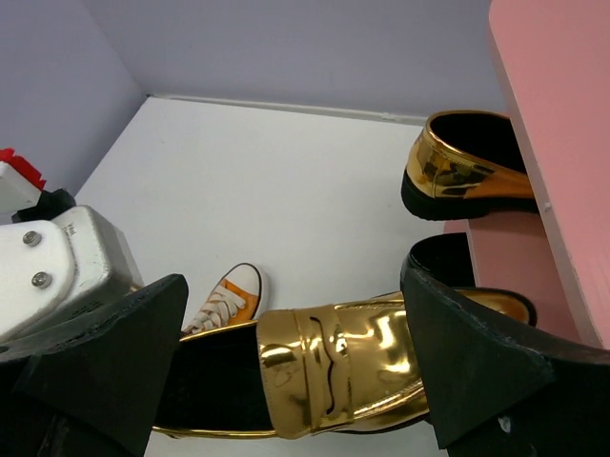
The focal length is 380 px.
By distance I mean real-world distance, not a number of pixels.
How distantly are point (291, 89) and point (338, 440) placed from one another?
25.33 inches

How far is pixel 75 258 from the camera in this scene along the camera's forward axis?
137 mm

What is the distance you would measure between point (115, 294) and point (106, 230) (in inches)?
1.11

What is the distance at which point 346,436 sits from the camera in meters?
0.47

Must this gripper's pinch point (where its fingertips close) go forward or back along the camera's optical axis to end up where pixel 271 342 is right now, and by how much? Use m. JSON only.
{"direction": "forward", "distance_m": 0.096}

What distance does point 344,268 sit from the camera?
592 millimetres

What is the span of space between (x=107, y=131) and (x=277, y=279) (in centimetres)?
58.8

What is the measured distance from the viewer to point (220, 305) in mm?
541

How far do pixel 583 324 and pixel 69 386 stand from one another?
197mm

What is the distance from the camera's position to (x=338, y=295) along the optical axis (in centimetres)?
57.1

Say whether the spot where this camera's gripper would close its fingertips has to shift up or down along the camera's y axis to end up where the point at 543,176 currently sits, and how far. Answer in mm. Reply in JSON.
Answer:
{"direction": "up", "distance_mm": 49}

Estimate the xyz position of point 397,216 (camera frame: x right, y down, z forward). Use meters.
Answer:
(0.151, -0.024, 0.623)

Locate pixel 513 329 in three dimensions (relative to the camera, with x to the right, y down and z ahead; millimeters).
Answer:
(47, 22, 84)

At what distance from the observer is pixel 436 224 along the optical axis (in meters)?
0.60

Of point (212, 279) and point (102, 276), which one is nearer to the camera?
point (102, 276)

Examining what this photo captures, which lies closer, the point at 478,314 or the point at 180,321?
the point at 478,314

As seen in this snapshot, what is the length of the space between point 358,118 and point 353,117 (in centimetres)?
1.2

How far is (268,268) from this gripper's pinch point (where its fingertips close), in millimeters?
473

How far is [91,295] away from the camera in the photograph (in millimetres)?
134

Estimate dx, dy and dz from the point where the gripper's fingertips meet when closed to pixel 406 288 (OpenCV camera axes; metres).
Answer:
(0.043, 0.003, -0.005)

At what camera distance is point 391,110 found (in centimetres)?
74.3

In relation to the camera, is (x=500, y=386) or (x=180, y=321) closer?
(x=500, y=386)

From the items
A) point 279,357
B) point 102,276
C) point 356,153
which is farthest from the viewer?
point 356,153

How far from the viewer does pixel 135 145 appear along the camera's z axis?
0.84 m

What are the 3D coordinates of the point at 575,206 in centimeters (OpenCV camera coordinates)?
(13.7, -1.3, 19.0)

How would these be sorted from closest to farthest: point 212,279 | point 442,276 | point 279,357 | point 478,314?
point 478,314
point 279,357
point 442,276
point 212,279

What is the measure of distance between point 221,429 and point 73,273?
18.8 centimetres
